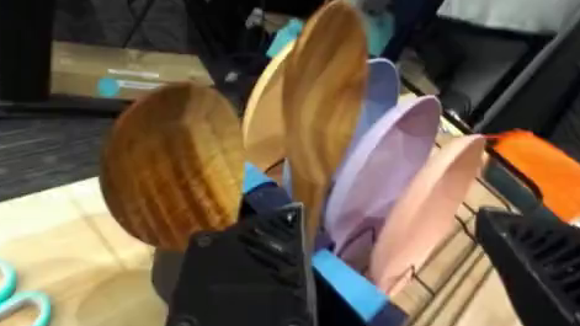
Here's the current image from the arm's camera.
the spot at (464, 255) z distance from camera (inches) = 22
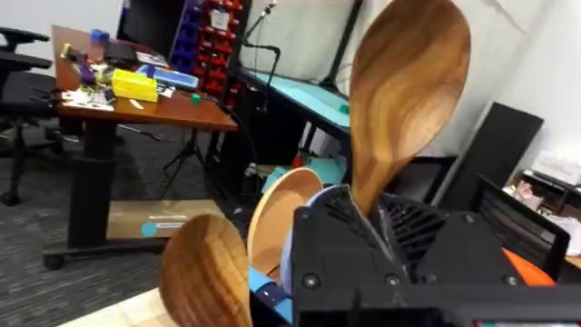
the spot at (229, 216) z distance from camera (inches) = 86
